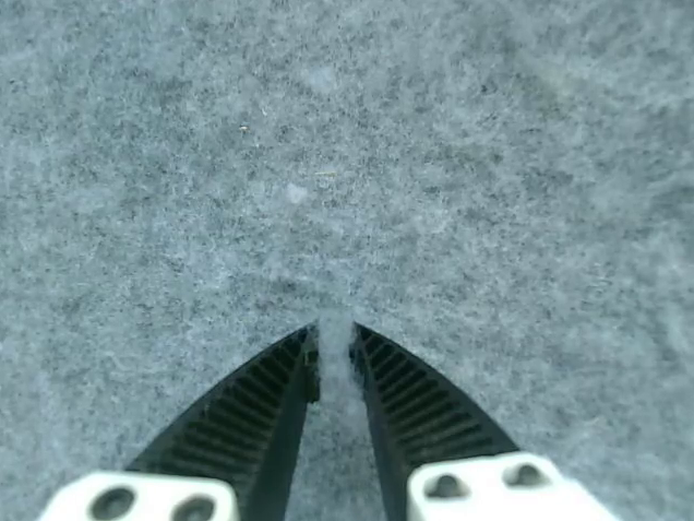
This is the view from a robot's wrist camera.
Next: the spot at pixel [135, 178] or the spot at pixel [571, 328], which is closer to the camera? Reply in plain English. The spot at pixel [571, 328], I think.
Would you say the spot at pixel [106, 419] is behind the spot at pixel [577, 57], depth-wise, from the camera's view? Yes.
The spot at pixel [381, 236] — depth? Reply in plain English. 13.4 centimeters, roughly.
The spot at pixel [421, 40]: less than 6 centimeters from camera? No.
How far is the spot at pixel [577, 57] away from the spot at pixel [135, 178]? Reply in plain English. My estimate is 12.7 centimeters.
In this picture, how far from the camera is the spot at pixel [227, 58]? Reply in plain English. Its depth is about 14.5 centimeters.
